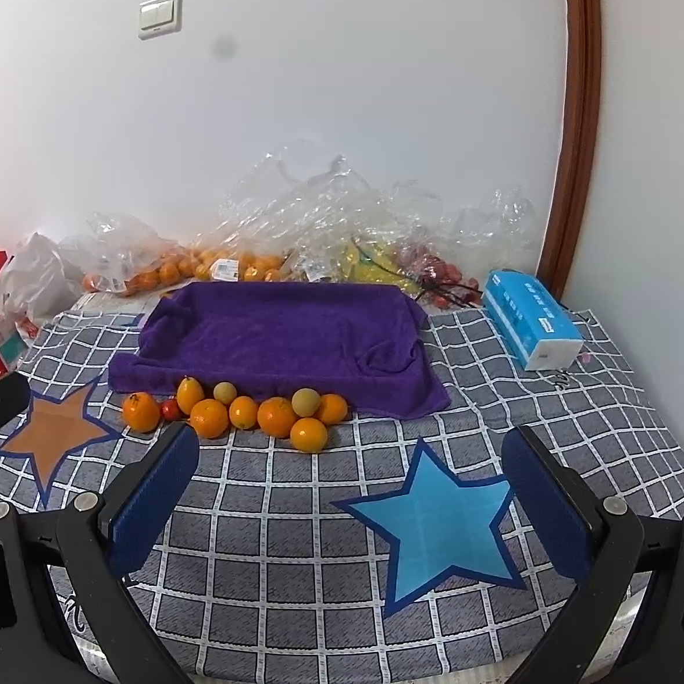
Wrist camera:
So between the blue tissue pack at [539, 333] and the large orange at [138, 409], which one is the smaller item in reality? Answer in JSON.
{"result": "large orange"}
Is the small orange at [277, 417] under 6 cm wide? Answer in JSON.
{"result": true}
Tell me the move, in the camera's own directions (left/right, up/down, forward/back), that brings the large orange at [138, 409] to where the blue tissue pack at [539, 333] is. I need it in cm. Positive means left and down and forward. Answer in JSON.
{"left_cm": -45.0, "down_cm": -7.7, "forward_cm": 7.9}
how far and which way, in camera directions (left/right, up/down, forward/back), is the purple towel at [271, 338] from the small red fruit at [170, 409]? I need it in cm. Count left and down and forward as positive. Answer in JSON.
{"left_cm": -8.6, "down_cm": -7.2, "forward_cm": 12.9}
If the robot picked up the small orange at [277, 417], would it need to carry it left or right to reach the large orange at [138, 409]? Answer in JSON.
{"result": "left"}
